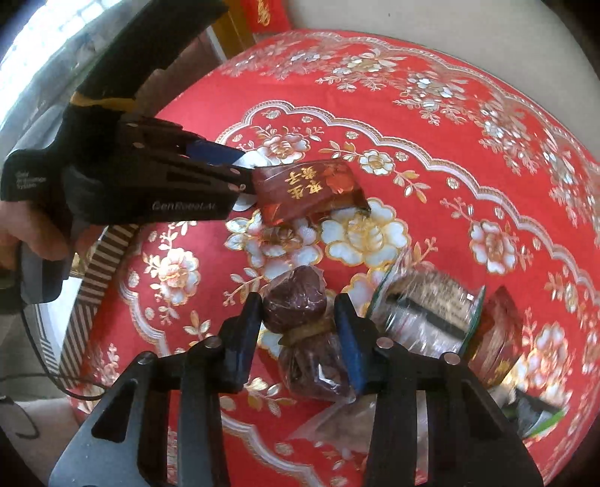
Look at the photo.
How long is the dark red packet at (290, 191) at its longest point in mm? Just the number. 68
Give the depth of the dark red packet at (290, 191) relative to the camera. In mm, please. Just the number. 150
